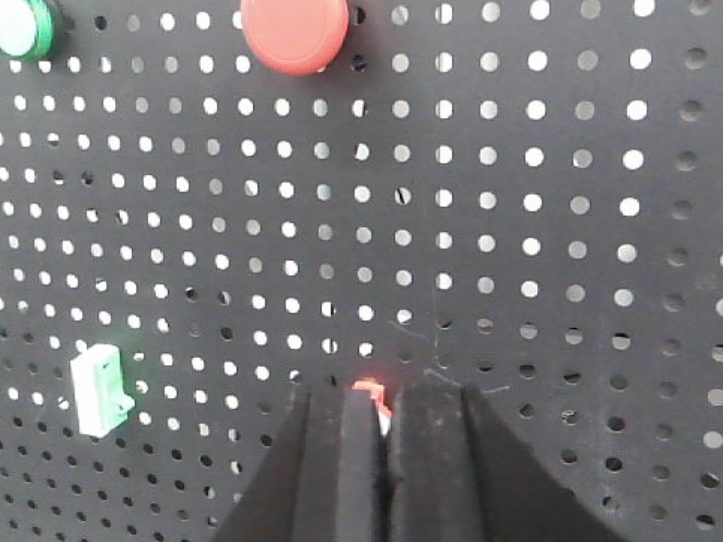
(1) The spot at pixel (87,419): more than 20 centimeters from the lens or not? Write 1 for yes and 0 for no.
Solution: 1
